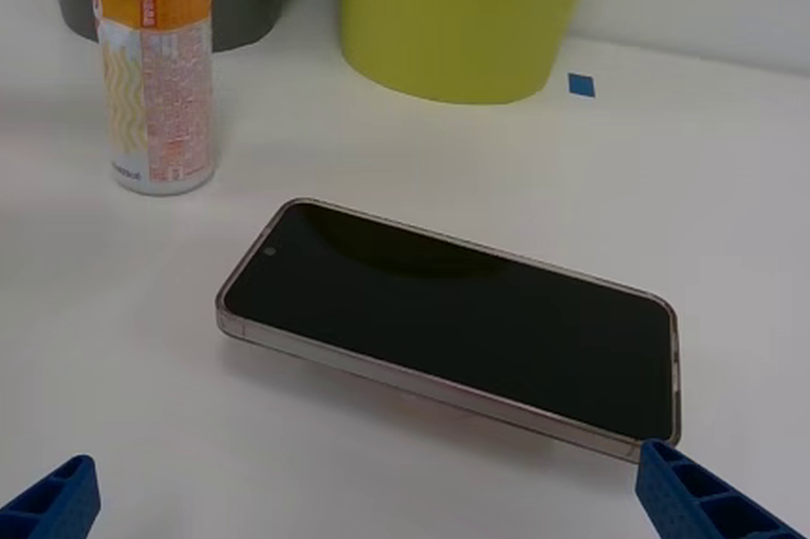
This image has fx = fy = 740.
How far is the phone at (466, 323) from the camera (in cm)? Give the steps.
Physical span: about 16.2 cm
Edge pixels: (245, 256), (679, 389)
Span in the image = sqrt((679 - 245)^2 + (389 - 256)^2) = 454 px
Distance from the camera = focal length * physical span / span in the image = 740 * 16.2 / 454 = 26.4 cm
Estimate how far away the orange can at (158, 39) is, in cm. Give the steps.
Physical span: about 4.8 cm
Edge pixels: (100, 42), (210, 38)
Span in the image = sqrt((210 - 100)^2 + (42 - 38)^2) = 110 px
Distance from the camera = focal length * physical span / span in the image = 740 * 4.8 / 110 = 32.3 cm
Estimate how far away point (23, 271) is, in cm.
31.3
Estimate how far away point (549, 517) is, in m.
0.247
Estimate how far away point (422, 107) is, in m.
0.484
